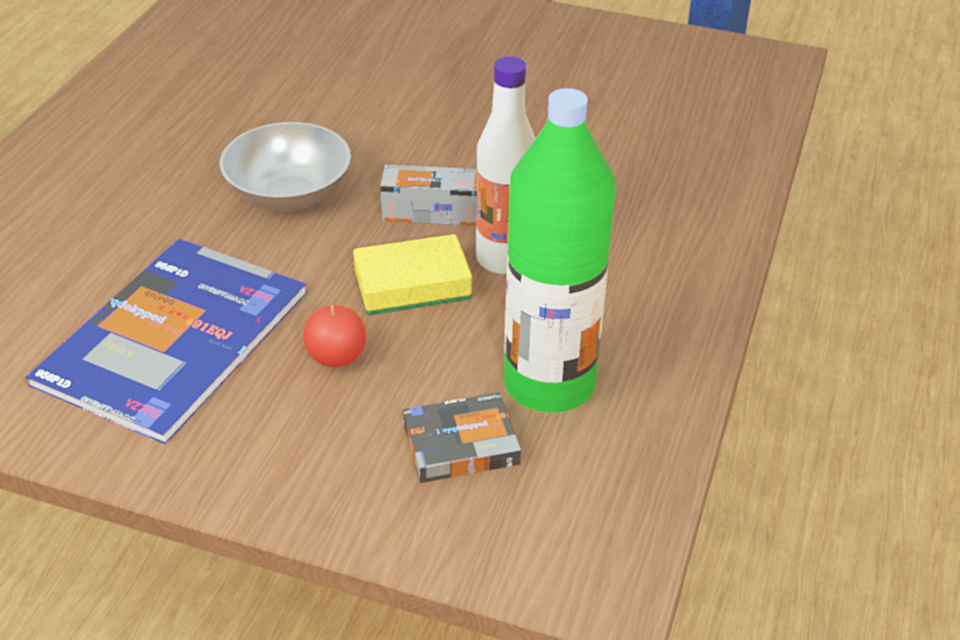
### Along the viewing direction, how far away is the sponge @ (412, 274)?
126.0 cm

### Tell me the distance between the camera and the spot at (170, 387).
116.8 cm

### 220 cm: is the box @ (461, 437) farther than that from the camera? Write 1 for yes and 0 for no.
0

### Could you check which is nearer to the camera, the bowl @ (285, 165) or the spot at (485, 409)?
the spot at (485, 409)

